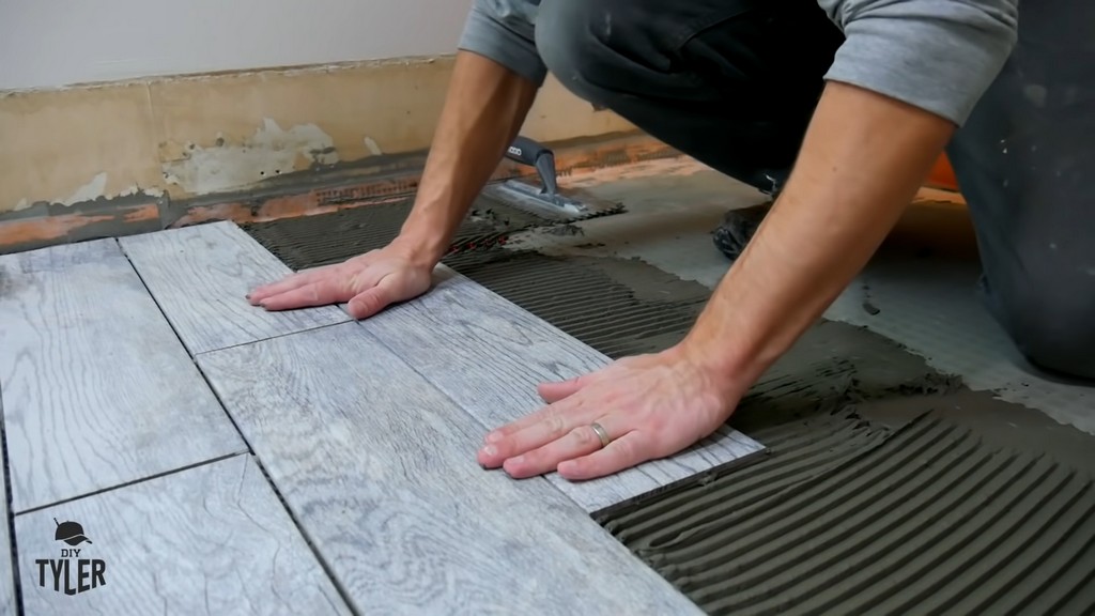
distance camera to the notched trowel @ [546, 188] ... 1.5 m
